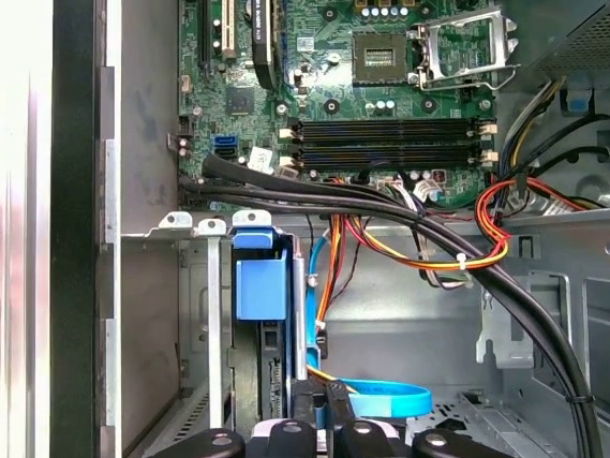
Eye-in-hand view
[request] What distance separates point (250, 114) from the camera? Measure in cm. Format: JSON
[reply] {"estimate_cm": 33.2}
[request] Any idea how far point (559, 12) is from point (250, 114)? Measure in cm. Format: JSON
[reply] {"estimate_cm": 21.5}
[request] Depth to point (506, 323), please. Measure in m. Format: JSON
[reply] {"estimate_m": 0.282}
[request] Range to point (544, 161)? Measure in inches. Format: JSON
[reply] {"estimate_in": 13.3}
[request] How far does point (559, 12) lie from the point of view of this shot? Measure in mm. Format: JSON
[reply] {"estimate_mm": 255}
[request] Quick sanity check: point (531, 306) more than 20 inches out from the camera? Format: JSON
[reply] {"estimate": false}
